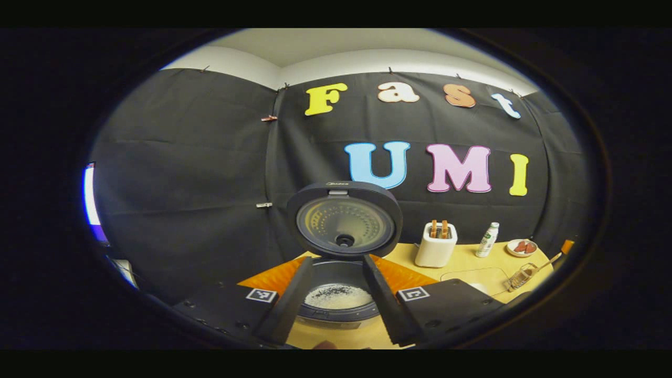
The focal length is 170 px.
Estimate the camera's range to point <433, 193>. Use millimetres. -> 748 mm
Estimate the camera's range to point <283, 92>. Use millimetres. -> 976 mm
Estimate the camera's range to point <290, 186>. Use millimetres. -> 1061 mm
Estimate the camera's range to point <226, 195>. Use millimetres. -> 795 mm
Estimate the camera's range to point <235, 276>. Use millimetres. -> 778 mm
Estimate the camera's range to point <366, 144>. Use millimetres. -> 833 mm
How far does the camera sit from point <286, 251>? Use millimetres. -> 1104 mm
Compute the norm of the vector from point <290, 186> to point <433, 193>. Use millimetres. -> 854 mm
